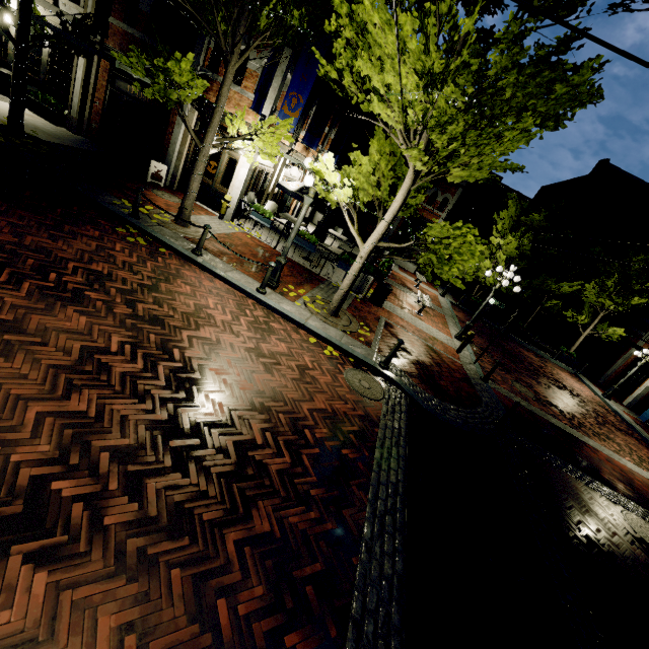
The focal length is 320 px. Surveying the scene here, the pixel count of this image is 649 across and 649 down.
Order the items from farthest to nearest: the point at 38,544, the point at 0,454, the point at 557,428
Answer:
the point at 557,428 > the point at 0,454 > the point at 38,544

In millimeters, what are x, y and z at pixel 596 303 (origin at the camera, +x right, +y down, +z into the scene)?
(17266, -1318, 20578)

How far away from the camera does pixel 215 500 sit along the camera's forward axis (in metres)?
3.55

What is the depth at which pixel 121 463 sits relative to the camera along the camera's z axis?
341cm

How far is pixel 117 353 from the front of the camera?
4.65 meters

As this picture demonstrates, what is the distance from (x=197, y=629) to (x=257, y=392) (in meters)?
3.04

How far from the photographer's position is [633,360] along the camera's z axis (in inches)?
861

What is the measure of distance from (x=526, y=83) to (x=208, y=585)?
8.34m

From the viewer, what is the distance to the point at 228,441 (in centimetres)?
427

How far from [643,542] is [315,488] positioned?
8181 mm

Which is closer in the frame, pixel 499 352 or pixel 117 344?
pixel 117 344

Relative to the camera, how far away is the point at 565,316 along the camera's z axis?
27281mm

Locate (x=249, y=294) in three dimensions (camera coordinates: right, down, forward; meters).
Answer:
(-1.88, -0.75, 8.17)

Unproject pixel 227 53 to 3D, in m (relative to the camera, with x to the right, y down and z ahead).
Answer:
(-2.44, -6.84, 8.19)

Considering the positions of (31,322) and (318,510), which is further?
(31,322)

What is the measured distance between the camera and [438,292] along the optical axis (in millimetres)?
23281

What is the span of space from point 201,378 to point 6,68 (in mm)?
17490

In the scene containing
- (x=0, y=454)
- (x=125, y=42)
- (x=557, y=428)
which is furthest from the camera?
(x=125, y=42)

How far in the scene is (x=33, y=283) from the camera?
5.05 metres

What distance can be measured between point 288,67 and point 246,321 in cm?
925

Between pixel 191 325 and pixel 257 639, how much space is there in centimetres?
468

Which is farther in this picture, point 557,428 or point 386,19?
point 557,428

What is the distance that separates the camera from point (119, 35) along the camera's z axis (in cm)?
1182
